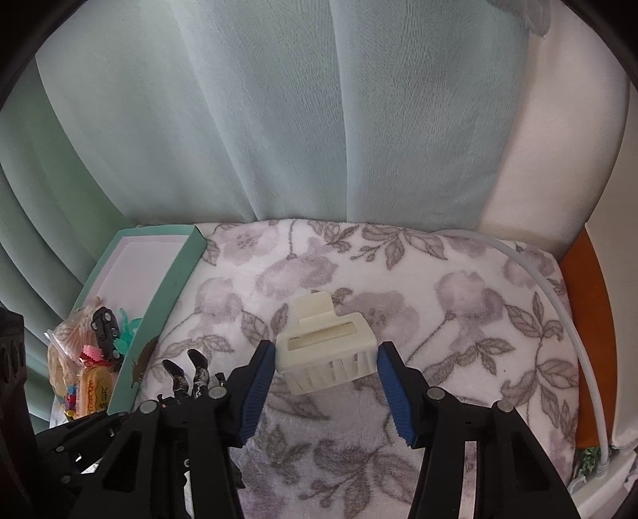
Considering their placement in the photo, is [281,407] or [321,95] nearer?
[321,95]

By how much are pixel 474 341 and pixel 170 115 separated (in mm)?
320

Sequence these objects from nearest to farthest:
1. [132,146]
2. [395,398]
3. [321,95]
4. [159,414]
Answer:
[159,414], [395,398], [321,95], [132,146]

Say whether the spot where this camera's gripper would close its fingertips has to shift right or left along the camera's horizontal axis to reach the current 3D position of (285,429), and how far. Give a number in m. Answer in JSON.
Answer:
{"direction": "left", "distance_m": 0.027}

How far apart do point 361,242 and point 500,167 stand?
14.6 centimetres

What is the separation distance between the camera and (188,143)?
18.3 centimetres

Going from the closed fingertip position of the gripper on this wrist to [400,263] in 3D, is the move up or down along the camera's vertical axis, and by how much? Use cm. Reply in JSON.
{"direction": "up", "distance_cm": 5.2}

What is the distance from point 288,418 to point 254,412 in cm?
8.4

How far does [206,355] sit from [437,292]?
0.659ft

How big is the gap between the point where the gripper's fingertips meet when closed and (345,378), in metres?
0.022

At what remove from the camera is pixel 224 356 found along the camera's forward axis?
186 mm

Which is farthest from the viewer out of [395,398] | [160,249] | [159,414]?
[160,249]

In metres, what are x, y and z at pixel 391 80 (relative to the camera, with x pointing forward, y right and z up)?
(0.103, 0.039, 0.117)

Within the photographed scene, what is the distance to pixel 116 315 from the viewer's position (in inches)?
9.43

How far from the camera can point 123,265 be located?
30.0 cm

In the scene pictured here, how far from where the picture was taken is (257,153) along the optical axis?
18.5 centimetres

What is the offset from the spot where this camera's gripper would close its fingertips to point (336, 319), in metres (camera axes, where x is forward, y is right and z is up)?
(0.008, 0.006, 0.015)

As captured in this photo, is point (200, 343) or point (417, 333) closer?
point (417, 333)

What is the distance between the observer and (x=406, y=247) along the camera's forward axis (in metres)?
0.209

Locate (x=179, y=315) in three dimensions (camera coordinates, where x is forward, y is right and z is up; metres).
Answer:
(0.221, -0.149, -0.035)

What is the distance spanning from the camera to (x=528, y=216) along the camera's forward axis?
17.5 centimetres

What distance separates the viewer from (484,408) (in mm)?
67

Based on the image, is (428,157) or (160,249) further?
(160,249)

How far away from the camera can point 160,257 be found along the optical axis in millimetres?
280

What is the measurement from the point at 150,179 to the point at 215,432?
0.303m

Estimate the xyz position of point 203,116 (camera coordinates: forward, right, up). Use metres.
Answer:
(0.155, -0.101, 0.140)

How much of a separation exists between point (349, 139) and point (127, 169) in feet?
0.916
